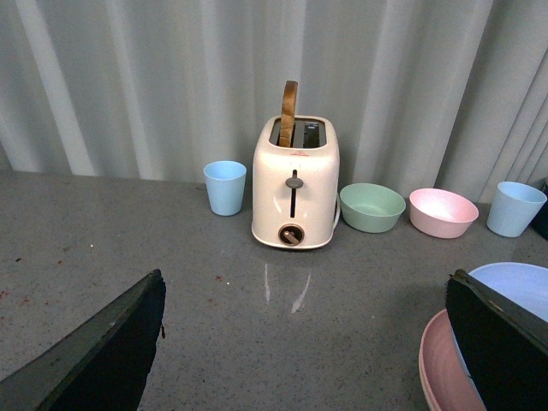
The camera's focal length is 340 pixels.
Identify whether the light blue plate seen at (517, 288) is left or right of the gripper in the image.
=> Pretty sure it's right.
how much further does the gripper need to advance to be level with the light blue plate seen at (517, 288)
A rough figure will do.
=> 9 in in the pointing direction.
